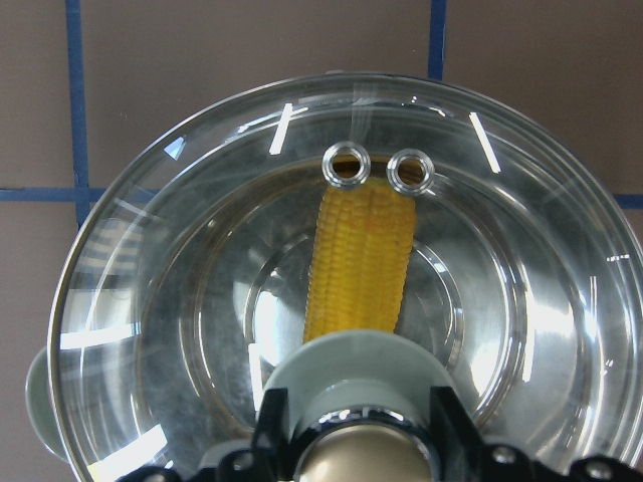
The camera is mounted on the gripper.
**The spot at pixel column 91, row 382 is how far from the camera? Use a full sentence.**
The range from the camera to the spot at pixel column 91, row 382 is 198 millimetres.

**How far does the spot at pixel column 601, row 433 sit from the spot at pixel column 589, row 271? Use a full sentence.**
The distance of the spot at pixel column 589, row 271 from the spot at pixel column 601, row 433 is about 71 millimetres.

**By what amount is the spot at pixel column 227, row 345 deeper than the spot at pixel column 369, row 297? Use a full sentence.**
Taking the spot at pixel column 369, row 297 as the reference, the spot at pixel column 227, row 345 is farther away by 38 millimetres.

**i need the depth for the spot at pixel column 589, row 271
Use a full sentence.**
The distance from the camera to the spot at pixel column 589, row 271 comes out to 195 millimetres.

